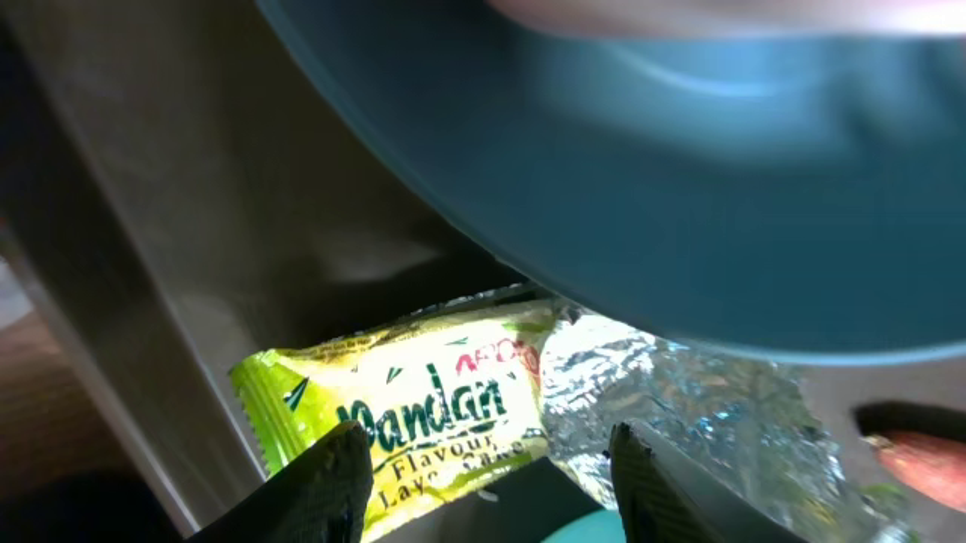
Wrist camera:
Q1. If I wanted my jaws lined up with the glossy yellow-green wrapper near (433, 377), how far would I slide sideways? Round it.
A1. Left 1 centimeter

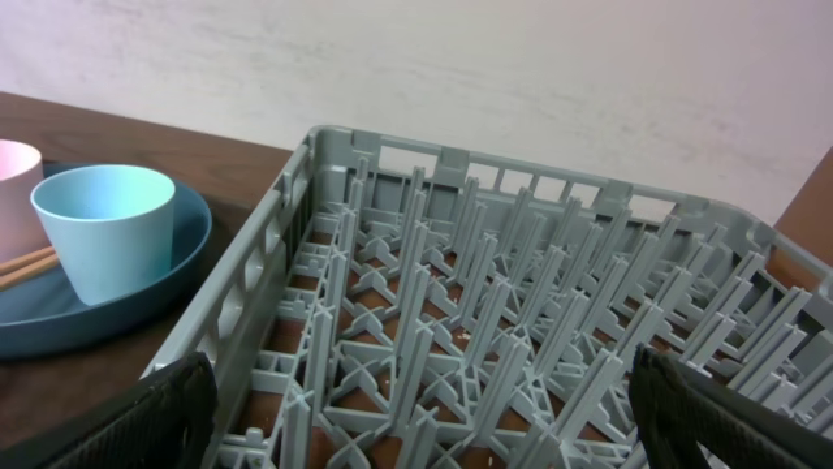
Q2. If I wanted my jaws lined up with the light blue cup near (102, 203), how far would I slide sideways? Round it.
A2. Left 22 centimeters

